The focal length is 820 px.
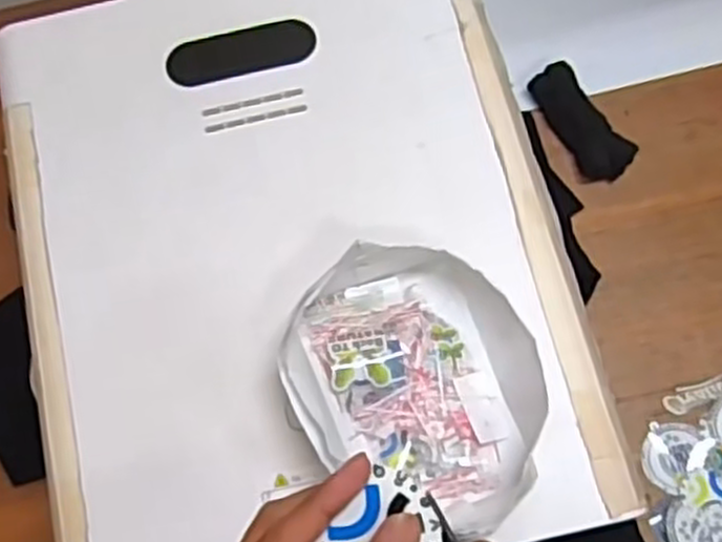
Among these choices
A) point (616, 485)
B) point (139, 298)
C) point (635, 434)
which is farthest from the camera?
point (635, 434)

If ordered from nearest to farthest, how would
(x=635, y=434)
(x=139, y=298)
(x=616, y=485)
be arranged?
(x=616, y=485) → (x=139, y=298) → (x=635, y=434)

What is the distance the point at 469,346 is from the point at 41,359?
315 mm

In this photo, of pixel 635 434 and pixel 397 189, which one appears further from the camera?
pixel 635 434

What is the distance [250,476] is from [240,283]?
14.4 cm

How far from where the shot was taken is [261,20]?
686mm

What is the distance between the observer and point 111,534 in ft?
1.797

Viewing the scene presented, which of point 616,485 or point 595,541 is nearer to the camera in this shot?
point 616,485

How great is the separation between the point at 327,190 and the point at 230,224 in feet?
0.260

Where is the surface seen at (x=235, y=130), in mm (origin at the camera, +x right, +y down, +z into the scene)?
(-101, -110, 655)

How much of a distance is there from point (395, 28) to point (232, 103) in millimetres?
144

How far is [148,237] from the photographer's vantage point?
62.5cm

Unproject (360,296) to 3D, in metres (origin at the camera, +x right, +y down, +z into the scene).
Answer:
(-0.001, 0.020, 0.591)

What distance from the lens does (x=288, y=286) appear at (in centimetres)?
60.8

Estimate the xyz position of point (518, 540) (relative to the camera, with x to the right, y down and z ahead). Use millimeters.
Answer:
(104, 180, 536)

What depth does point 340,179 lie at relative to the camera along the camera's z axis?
25.03 inches

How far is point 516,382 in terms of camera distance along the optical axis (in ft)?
1.852

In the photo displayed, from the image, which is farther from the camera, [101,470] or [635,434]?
[635,434]

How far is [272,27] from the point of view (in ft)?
2.240

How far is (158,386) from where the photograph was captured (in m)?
0.585

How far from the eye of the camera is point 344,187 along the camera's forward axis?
0.633 metres

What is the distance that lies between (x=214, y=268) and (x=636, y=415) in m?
0.397

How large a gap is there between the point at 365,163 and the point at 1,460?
1.378 ft
